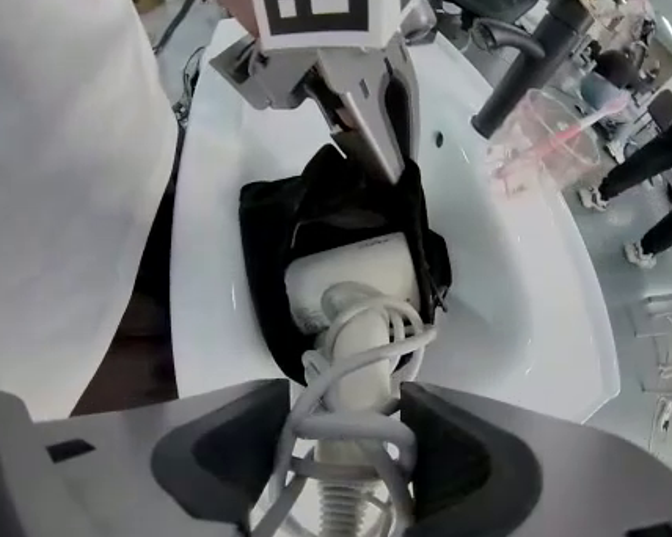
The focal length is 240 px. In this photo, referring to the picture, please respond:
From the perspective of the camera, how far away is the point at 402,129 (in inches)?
6.70

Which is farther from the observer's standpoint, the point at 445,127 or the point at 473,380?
the point at 445,127

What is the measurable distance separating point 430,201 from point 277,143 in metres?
0.195

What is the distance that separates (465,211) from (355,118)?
175 mm

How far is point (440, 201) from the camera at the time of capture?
26.9 centimetres

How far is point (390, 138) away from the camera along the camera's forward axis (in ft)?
0.487

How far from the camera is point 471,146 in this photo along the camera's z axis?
0.228 m

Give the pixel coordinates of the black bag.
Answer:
(259, 228)

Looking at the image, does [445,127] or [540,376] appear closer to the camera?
[540,376]

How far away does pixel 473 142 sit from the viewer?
0.755ft

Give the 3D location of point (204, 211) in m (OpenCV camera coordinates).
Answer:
(-0.107, -0.047, 0.179)

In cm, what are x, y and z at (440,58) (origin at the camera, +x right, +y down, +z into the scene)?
(16.4, -33.7, 28.7)

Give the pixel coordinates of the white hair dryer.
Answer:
(347,288)

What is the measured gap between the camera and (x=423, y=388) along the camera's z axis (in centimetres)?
8.1

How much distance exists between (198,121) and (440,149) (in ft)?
0.906

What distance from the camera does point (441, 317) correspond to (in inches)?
10.31

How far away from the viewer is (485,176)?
0.209 m

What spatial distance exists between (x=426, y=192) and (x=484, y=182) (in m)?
0.086

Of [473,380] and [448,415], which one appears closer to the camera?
[448,415]
